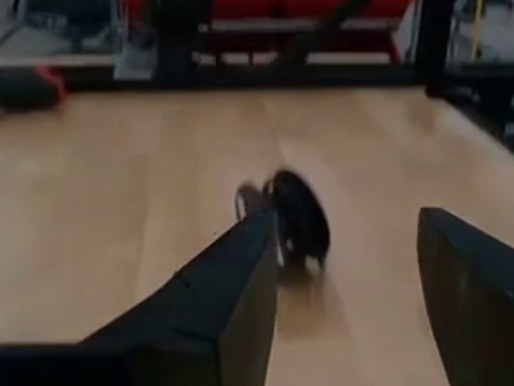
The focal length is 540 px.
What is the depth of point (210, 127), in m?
0.617
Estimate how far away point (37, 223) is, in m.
0.420
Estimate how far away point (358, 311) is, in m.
0.341
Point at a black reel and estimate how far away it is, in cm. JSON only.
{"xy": [286, 195], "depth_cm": 37.1}
